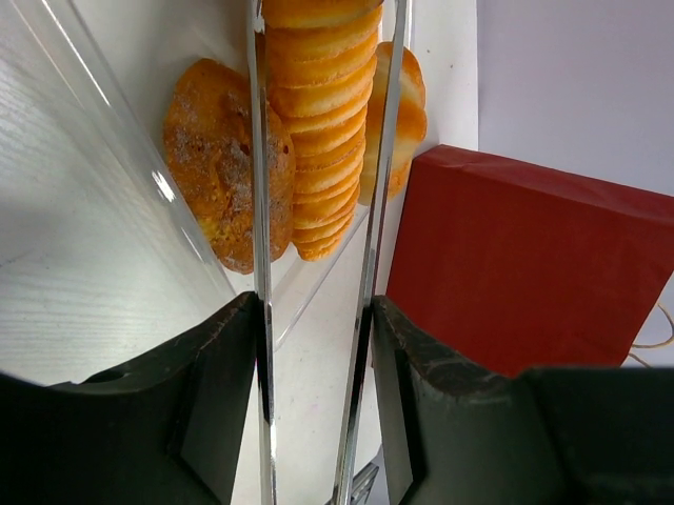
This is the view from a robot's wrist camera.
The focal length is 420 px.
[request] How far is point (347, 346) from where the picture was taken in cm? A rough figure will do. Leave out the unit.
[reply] 48
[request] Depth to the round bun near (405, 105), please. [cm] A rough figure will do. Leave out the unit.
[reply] 25
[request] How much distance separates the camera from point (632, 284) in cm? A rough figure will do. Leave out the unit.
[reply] 39
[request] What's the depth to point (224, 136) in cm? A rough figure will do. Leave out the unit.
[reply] 16
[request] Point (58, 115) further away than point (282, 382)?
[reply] No
